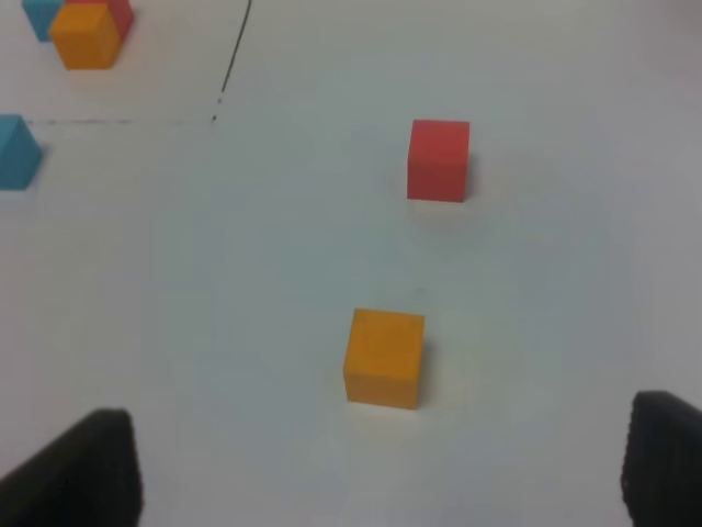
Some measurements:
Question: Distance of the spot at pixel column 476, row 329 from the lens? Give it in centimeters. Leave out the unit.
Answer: 40.9

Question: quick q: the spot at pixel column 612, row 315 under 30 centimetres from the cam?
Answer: no

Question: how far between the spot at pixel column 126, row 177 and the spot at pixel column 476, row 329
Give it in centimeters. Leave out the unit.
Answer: 27.4

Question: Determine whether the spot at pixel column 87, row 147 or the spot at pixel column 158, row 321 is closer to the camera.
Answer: spot at pixel column 158, row 321

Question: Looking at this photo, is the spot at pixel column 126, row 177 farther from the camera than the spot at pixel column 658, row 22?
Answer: no

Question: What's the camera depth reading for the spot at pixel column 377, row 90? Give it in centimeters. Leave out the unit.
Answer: 55.1

